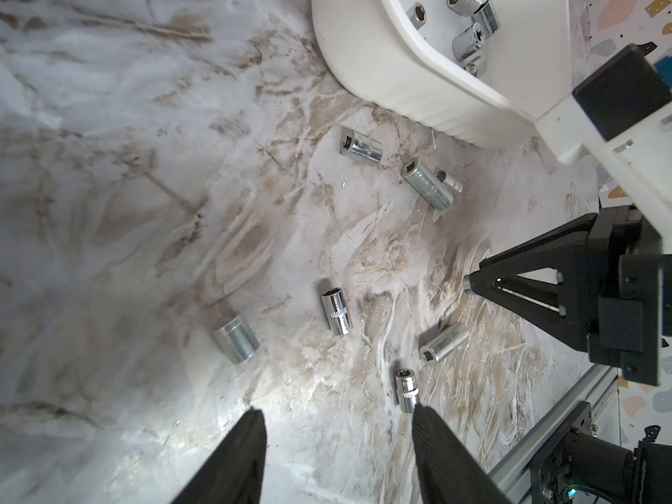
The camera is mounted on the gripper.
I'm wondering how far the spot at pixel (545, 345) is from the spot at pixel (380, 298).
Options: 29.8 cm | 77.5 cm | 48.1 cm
29.8 cm
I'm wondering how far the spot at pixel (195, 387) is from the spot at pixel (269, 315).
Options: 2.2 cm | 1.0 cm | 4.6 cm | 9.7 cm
4.6 cm
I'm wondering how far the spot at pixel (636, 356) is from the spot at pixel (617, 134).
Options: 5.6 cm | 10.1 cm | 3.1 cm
10.1 cm
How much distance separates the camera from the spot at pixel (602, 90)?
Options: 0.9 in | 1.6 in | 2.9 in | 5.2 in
5.2 in
